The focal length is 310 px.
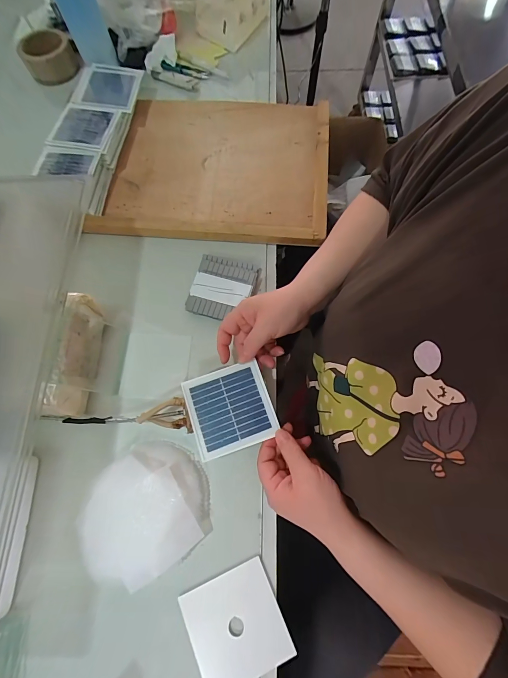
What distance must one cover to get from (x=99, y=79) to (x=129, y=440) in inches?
26.23

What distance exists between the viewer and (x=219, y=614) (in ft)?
1.11

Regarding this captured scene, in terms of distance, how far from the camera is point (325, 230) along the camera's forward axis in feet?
1.53

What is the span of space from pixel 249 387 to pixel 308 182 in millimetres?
365

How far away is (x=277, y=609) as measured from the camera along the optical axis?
1.111ft

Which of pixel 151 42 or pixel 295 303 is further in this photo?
pixel 151 42

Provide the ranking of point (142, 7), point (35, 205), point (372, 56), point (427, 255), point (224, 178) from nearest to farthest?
point (427, 255)
point (35, 205)
point (224, 178)
point (142, 7)
point (372, 56)

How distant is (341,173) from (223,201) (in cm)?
66.9

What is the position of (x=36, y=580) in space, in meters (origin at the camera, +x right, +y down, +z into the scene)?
(-0.248, 0.276, 0.355)

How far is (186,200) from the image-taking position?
1.681 feet

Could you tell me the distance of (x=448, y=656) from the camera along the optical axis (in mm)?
267

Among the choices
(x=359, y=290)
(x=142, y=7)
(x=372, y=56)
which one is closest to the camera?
(x=359, y=290)

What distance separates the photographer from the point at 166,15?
62.1 cm

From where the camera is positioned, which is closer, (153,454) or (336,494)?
(336,494)

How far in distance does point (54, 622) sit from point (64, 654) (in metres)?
0.03

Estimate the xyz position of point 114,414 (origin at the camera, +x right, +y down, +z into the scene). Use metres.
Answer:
(-0.185, 0.099, 0.413)

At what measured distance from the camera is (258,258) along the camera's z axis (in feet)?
1.57

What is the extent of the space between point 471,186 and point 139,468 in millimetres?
403

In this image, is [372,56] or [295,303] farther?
[372,56]

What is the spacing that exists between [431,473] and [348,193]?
0.80 meters

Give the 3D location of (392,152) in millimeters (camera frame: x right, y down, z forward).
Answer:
(163, -218, 365)

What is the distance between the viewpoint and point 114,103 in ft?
1.84

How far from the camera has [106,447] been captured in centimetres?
40.6
